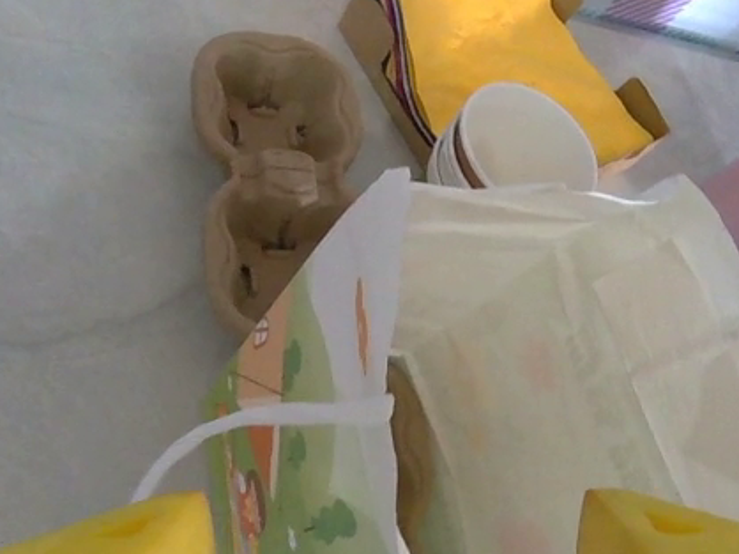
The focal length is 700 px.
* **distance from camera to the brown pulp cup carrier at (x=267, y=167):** 41.5 cm
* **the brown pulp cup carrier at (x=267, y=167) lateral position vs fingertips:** Left: 7.3 cm
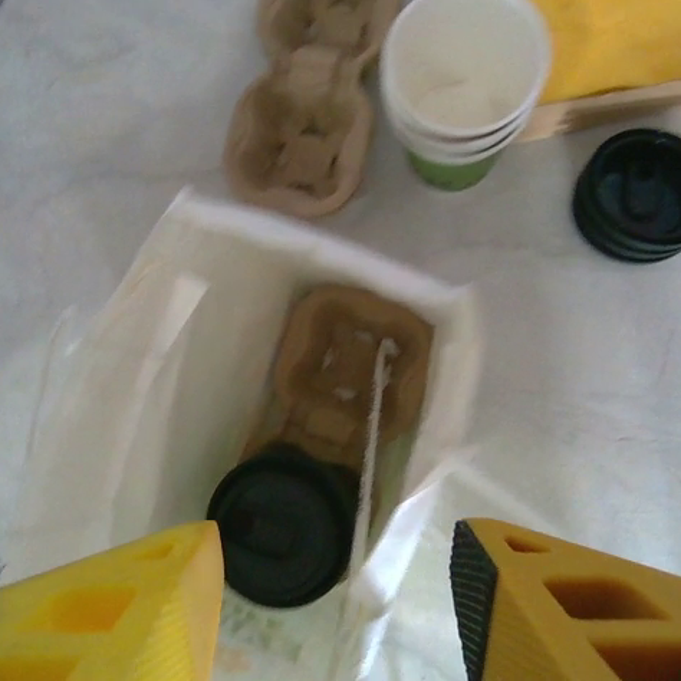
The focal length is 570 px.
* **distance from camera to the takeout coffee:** 31.7 cm
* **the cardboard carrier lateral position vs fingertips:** Right: 0.8 cm
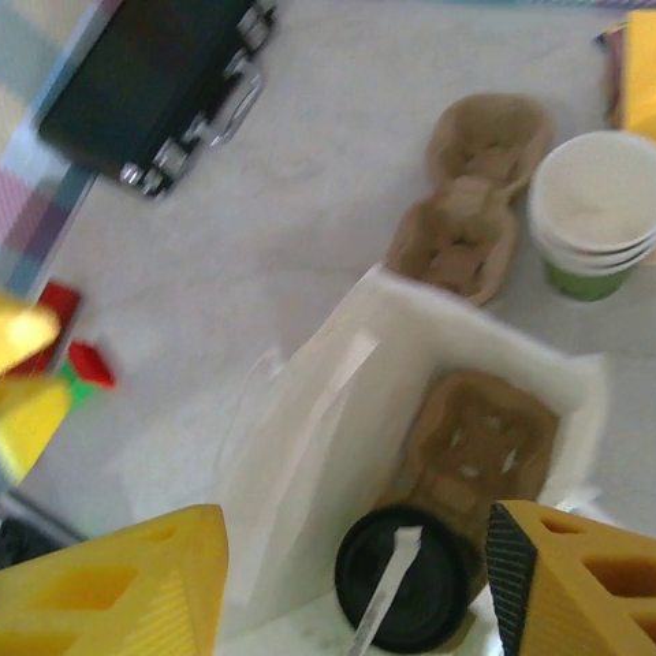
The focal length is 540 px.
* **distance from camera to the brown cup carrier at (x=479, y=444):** 46.0 cm
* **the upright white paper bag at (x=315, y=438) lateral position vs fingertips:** Left: 2.1 cm
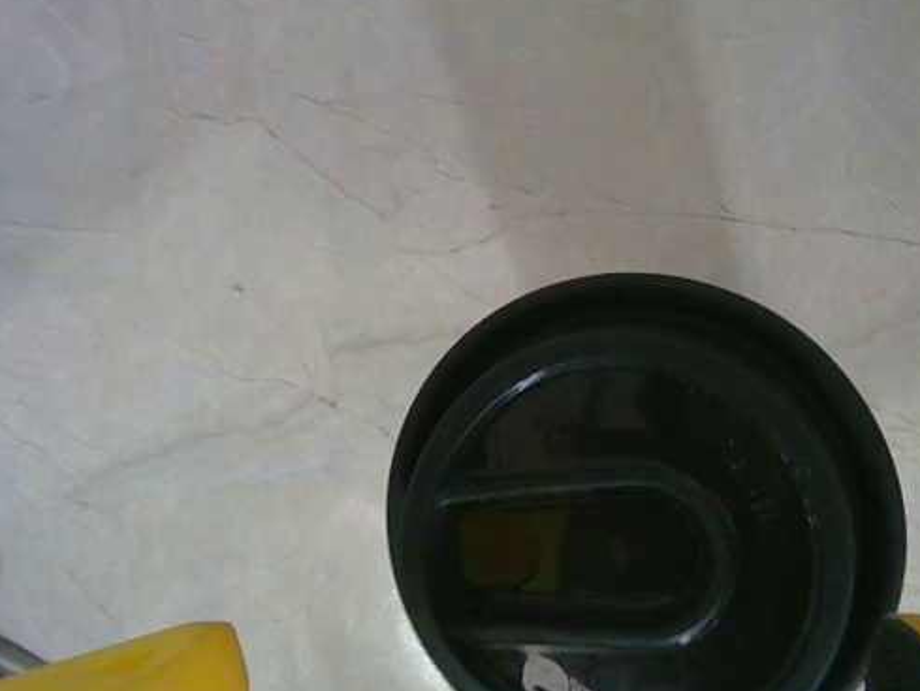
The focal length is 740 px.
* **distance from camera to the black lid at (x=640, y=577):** 11.7 cm
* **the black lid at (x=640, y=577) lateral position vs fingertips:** Right: 1.3 cm
